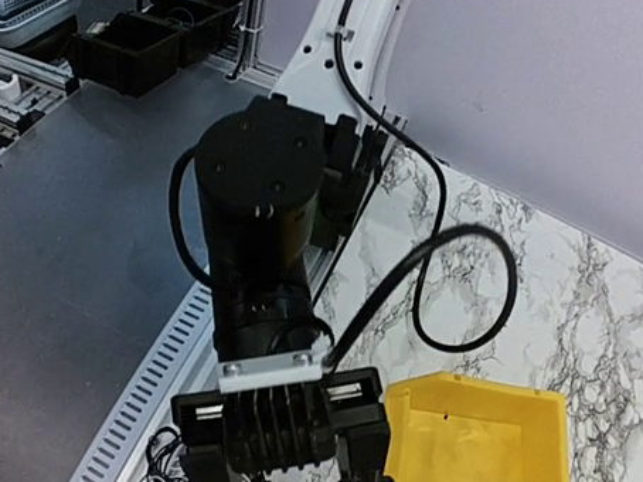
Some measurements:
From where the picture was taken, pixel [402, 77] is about 74.8 cm away.
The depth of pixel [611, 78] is 59.9 cm.
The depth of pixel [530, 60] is 63.9 cm.
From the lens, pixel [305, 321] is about 24.3 cm away.
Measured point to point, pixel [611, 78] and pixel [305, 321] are 62.2 cm apart.
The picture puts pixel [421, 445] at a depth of 46.0 cm.
